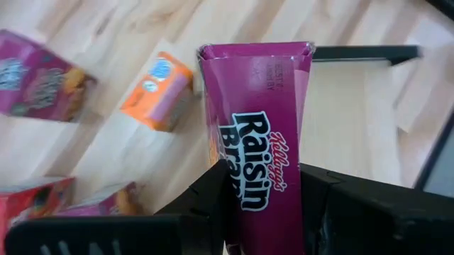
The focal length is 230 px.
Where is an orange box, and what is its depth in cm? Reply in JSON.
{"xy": [154, 105], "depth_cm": 22.5}
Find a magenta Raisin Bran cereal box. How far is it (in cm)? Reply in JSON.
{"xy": [256, 73], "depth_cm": 7.0}
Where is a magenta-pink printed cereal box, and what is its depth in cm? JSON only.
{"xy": [46, 86], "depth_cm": 24.4}
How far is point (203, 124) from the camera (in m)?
0.36
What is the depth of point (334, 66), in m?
0.23
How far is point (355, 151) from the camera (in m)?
0.23
